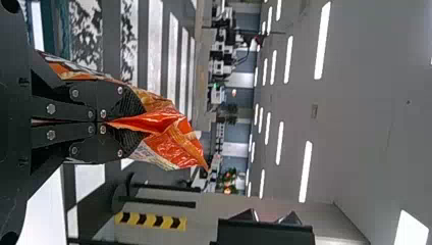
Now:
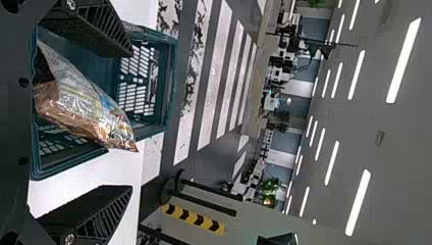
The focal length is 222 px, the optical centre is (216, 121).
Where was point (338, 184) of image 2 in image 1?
[287, 160]
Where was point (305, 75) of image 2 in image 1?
[245, 66]
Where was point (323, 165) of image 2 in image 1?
[273, 147]
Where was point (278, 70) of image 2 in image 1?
[220, 64]
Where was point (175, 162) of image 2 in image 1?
[123, 166]
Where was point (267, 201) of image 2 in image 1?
[227, 190]
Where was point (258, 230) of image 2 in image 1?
[219, 215]
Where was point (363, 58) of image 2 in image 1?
[292, 43]
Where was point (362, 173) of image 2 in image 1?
[305, 145]
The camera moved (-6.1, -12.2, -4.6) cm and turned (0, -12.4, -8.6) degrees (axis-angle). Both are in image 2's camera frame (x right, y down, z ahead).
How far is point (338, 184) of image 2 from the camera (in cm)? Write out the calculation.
Match in image 1: (287, 160)
Lens distortion: small
With the camera's turn undone = (287, 160) rotated by (0, 12.4, 8.6) degrees = (337, 179)
Shift in y = 179 − 184 = -5 px, too small to triangulate
Depth by eye ≈ 504.7 cm
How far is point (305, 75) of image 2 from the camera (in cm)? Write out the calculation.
Match in image 1: (245, 66)
Lens distortion: small
With the camera's turn undone = (245, 66) rotated by (0, 12.4, 8.6) degrees = (305, 72)
Shift in y = 72 − 75 = -3 px, too small to triangulate
Depth by eye ≈ 1417.1 cm
